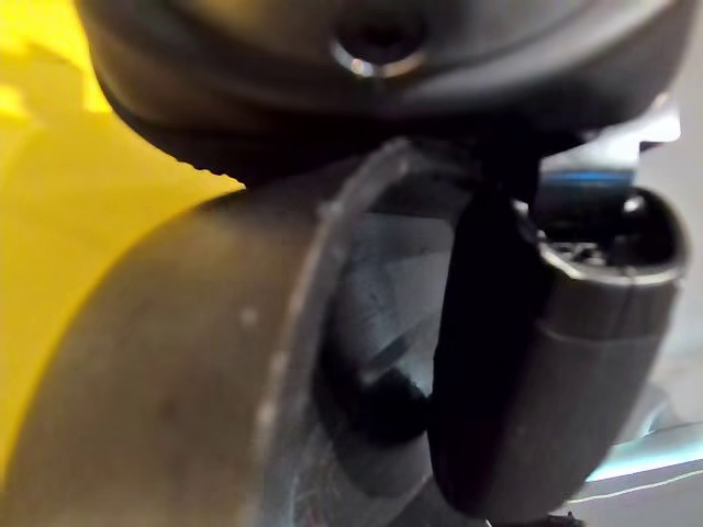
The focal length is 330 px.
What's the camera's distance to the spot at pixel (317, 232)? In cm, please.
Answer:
5
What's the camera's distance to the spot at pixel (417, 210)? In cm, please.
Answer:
7
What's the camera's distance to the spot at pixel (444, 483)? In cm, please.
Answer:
8
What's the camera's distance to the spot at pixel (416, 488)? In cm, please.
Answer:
10
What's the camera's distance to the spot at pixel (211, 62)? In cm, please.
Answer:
4
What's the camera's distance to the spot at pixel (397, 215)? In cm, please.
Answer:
7
